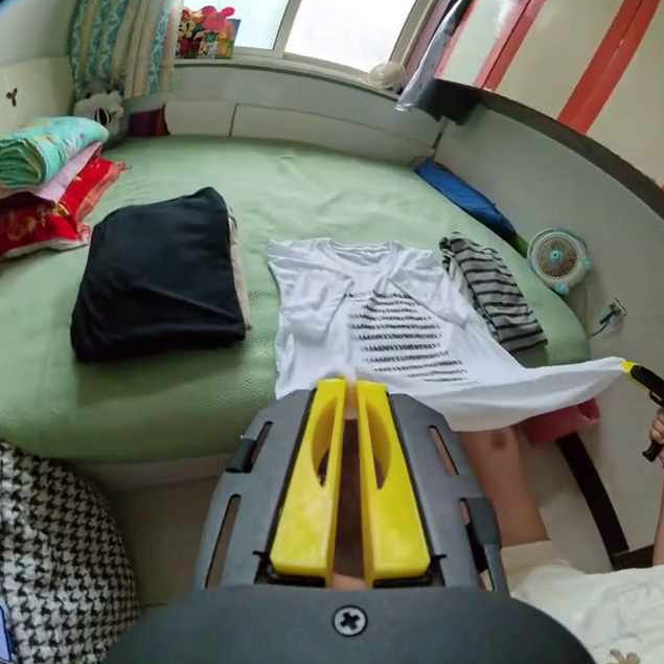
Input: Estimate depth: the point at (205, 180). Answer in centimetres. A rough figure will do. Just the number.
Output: 84
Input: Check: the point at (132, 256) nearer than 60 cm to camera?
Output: yep
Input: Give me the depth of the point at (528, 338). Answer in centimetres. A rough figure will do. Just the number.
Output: 64
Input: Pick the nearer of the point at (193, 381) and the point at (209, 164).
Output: point at (193, 381)
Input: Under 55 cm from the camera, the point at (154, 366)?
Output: yep
